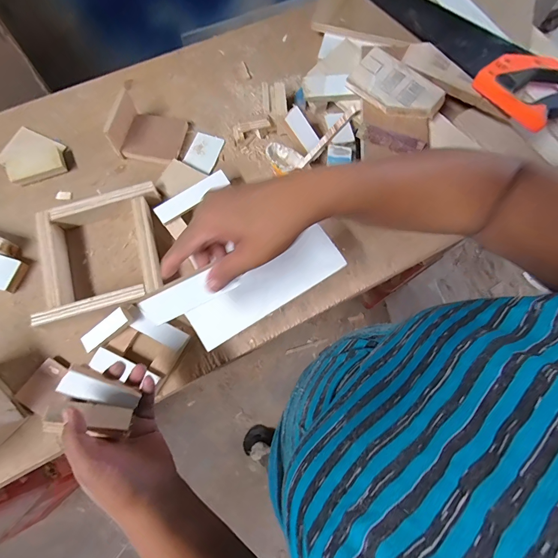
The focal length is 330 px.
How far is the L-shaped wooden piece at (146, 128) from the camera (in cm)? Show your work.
Endpoints: (108, 115), (180, 153)
Actual size ≈ 12.4 cm
Size in the image = √((180 − 108)² + (153 − 115)²) = 81 px
Distance = focal length × actual size / size in the image = 330 × 12.4 / 81 = 50.5 cm
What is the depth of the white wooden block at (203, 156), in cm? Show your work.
Endpoints: (214, 136), (197, 170)
Actual size ≈ 6.2 cm
Size in the image = √((214 − 197)² + (170 − 136)²) = 38 px
Distance = focal length × actual size / size in the image = 330 × 6.2 / 38 = 53.8 cm
